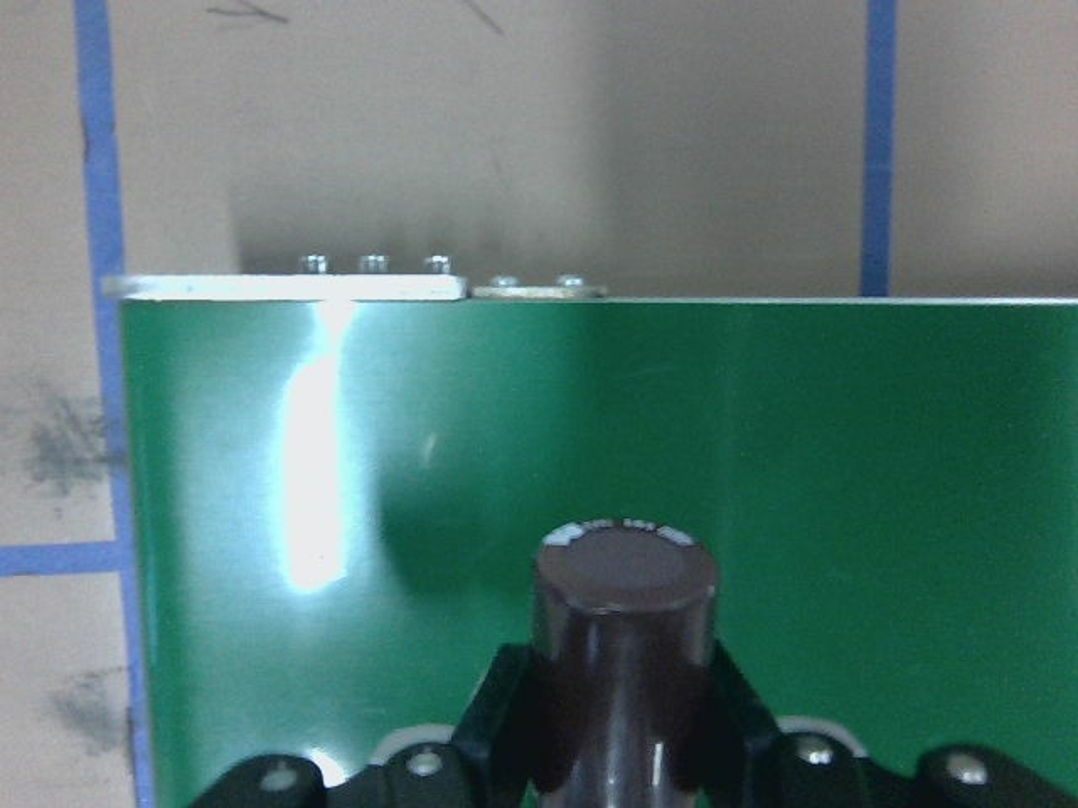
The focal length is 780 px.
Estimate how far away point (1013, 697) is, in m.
0.209
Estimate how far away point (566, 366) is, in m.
0.189
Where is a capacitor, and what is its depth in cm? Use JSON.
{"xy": [624, 618], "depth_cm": 11.5}
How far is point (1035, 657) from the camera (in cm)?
20.9
